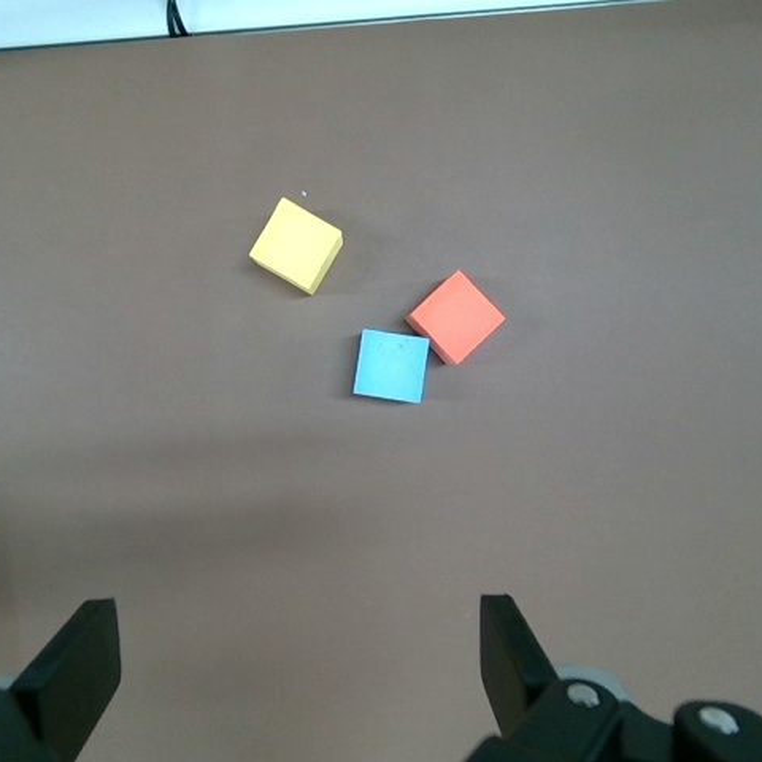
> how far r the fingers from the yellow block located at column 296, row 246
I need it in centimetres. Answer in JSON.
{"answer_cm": 42.4}
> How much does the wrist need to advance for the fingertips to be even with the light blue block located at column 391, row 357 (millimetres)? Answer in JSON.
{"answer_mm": 394}
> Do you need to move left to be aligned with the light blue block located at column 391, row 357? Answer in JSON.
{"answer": false}
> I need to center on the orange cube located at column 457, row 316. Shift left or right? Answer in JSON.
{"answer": "right"}
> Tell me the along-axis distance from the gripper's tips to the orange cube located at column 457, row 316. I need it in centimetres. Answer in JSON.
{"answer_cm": 39.4}
